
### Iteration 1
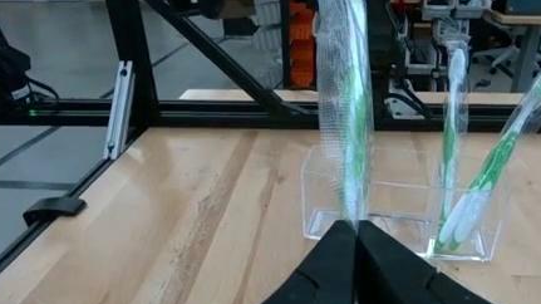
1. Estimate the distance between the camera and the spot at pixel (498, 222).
38.5 centimeters
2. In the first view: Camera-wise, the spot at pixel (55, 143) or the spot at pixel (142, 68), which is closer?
The spot at pixel (142, 68)

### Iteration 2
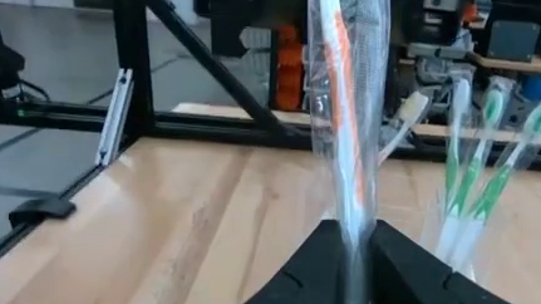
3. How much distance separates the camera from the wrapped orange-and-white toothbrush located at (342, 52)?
11.5 centimeters
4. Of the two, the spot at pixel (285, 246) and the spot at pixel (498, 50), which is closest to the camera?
The spot at pixel (285, 246)
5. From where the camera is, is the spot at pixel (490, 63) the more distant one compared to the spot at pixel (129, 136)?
Yes
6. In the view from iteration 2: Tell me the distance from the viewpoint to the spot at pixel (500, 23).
189.7 centimeters

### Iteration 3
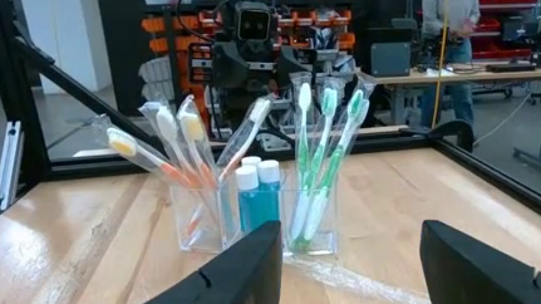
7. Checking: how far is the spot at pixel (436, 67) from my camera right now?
230.9 centimeters
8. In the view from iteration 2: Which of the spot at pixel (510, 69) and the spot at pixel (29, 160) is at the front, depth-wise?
The spot at pixel (510, 69)
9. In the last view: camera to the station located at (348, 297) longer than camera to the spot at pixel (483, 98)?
No
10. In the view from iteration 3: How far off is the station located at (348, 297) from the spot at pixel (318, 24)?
198.5 centimeters
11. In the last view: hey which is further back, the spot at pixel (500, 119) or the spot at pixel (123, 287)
The spot at pixel (500, 119)
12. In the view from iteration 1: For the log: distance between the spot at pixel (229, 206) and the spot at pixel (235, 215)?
1.9 centimeters
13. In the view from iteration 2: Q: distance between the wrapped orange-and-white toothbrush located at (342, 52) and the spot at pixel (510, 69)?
223.5 centimeters
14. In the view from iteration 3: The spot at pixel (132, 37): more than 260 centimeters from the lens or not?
Yes
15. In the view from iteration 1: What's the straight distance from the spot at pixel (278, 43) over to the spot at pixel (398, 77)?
207.3 centimeters
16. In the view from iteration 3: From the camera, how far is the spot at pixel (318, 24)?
216.7 centimeters
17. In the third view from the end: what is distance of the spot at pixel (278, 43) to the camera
259.6 centimeters
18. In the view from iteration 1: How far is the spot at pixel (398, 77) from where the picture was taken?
60.7 centimeters
